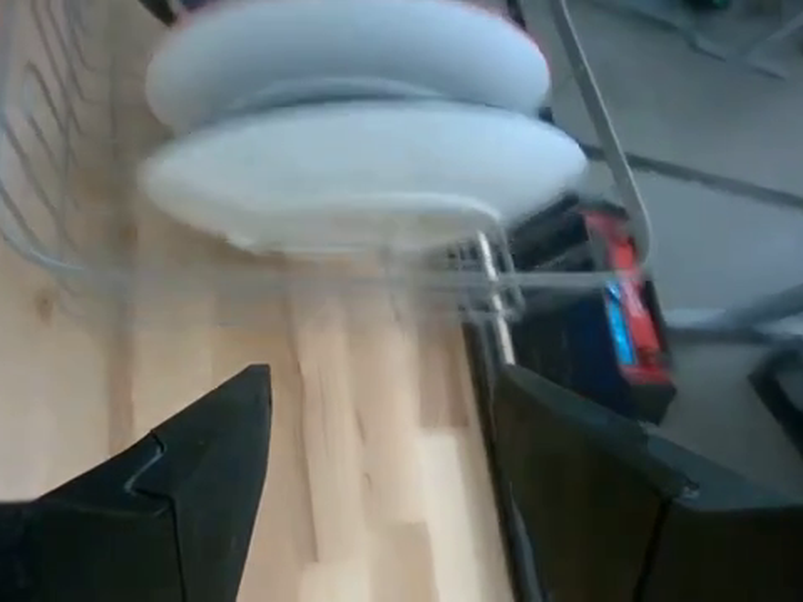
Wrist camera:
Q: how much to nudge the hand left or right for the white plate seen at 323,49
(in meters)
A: left: 0.020
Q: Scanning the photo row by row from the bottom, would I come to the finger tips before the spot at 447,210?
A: yes
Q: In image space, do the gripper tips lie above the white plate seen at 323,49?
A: no
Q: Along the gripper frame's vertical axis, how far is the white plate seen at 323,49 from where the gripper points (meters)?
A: up: 0.072
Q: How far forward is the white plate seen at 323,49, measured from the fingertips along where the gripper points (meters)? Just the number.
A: 0.137
